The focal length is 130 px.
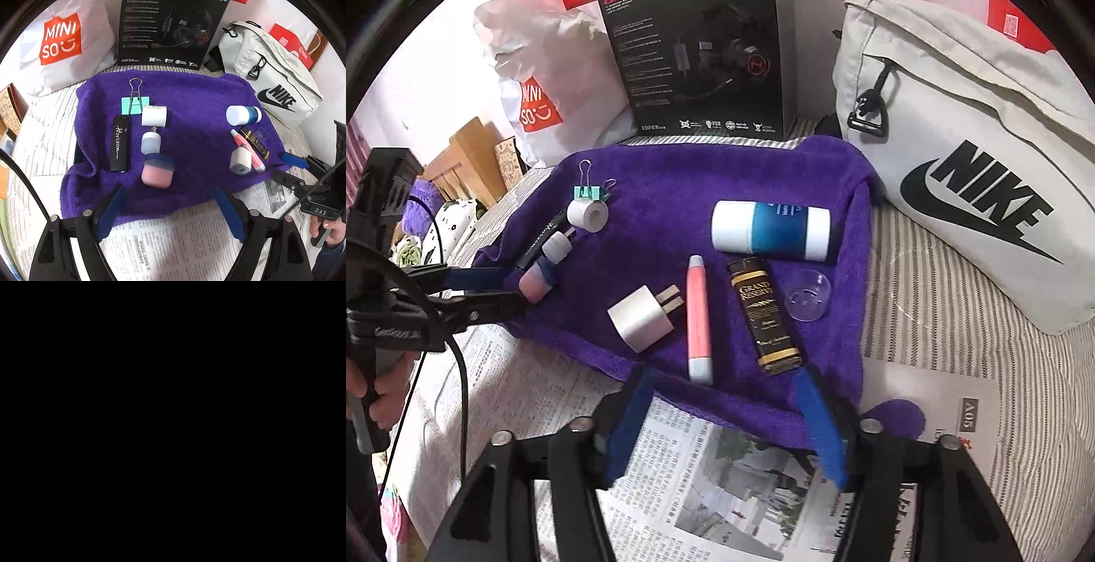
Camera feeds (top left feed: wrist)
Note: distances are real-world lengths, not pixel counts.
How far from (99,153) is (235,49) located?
0.37 m

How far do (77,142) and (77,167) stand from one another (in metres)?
0.03

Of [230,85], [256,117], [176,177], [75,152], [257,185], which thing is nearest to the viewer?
[75,152]

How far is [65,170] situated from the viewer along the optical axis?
13.6cm

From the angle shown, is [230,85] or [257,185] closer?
[257,185]

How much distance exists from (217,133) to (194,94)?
0.09 meters

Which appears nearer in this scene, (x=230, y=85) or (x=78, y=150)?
(x=78, y=150)

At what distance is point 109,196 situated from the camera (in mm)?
87

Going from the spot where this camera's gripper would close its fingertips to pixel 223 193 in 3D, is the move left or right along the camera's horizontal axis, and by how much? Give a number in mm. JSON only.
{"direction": "right", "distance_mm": 41}

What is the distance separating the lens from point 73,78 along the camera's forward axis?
0.18 metres

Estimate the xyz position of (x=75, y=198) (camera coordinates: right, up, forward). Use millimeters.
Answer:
(-88, -45, 94)

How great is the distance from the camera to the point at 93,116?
0.15 meters

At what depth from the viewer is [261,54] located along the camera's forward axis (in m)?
0.19

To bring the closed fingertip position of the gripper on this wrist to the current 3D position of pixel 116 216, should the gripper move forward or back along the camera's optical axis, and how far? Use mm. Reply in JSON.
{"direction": "back", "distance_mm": 46}

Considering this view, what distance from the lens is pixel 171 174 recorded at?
0.481ft

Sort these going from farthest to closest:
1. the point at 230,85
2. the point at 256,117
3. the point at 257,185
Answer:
the point at 230,85
the point at 256,117
the point at 257,185

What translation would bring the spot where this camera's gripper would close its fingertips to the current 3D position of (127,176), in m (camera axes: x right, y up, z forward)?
(-0.051, 0.005, 0.017)

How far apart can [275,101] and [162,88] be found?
0.965 feet

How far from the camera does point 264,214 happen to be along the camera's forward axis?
0.529ft

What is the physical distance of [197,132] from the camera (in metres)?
0.20

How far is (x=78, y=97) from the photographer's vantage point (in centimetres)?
15.8

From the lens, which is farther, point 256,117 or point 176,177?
point 256,117

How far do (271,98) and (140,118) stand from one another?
32.5 cm

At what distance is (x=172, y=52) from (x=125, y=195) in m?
0.30

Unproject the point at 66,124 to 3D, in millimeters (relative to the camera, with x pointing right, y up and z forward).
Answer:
(-170, 43, 164)

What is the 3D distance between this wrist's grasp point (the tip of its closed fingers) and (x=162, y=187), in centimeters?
1.6

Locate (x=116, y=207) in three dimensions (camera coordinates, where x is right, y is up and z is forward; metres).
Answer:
(-0.041, -0.043, 0.087)
